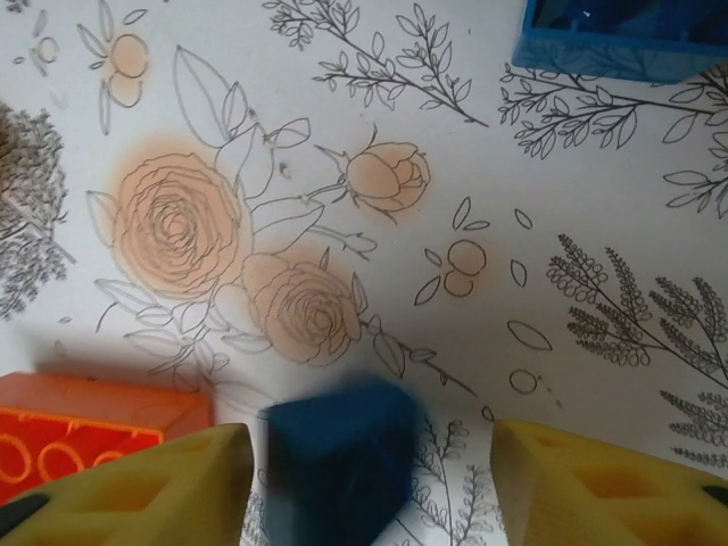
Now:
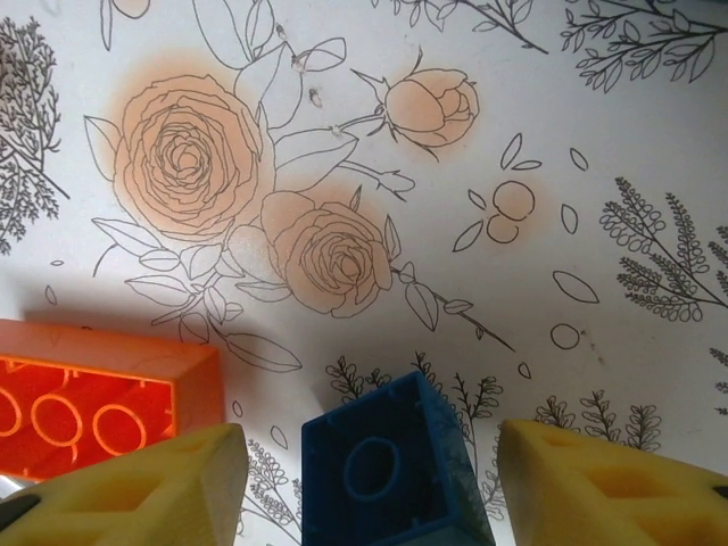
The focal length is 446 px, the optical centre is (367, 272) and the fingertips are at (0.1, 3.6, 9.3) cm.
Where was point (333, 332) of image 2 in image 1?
[311, 380]
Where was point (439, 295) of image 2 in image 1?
[404, 344]
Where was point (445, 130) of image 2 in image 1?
[401, 196]
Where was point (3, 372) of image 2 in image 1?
[16, 423]
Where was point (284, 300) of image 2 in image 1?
[265, 351]
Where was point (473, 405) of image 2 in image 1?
[442, 447]
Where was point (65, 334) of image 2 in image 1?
[72, 385]
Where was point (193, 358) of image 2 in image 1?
[185, 407]
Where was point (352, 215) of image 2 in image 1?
[322, 273]
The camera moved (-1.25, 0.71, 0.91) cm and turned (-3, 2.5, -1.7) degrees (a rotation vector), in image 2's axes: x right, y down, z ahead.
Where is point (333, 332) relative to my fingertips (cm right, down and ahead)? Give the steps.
Same point in image 1: (311, 380)
Lens distortion: small
Corrected for the turn = (311, 380) rotated by (3, -2.5, 1.7) degrees = (289, 354)
Disparity in x = 289 − 333 = -44 px
Pixels from centre = 289 − 367 = -78 px
Depth = (focal length × move right − pixels from centre × move ahead) / disparity = (446 × (-1.25) − (-78) × 0.91) / (-44) = (-557.5 − (-70.98)) / (-44) = -486.52 / (-44) = 11.1 cm
Right of the camera = (x − centre x) × depth / focal length = (333 − 367) × 11.1 / 446 = -0.8 cm
Down from the camera = (y − centre y) × depth / focal length = (332 − 272) × 11.1 / 446 = 1.5 cm
From the fingertips = (right, down, depth) − fingertips = (-0.8, 1.5, 11.1) − (0.1, 3.6, 9.3) = (-0.9, -2.1, 1.8) cm
Between the fingers? no
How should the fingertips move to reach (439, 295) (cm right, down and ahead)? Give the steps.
Same point in image 1: (404, 344)
Lens distortion: small
Corrected for the turn = (404, 344) rotated by (3, -2.5, 1.7) degrees = (382, 321)
Disparity in x = 382 − 439 = -57 px
Pixels from centre = 382 − 367 = 15 px
Depth = (focal length × move right − pixels from centre × move ahead) / disparity = (446 × (-1.25) − 15 × 0.91) / (-57) = (-557.5 − 13.65) / (-57) = -571.15 / (-57) = 10.0 cm
Right of the camera = (x − centre x) × depth / focal length = (439 − 367) × 10.0 / 446 = 1.6 cm
Down from the camera = (y − centre y) × depth / focal length = (295 − 272) × 10.0 / 446 = 0.5 cm
From the fingertips = (right, down, depth) − fingertips = (1.6, 0.5, 10.0) − (0.1, 3.6, 9.3) = (1.5, -3.1, 0.7) cm
Between the fingers? no
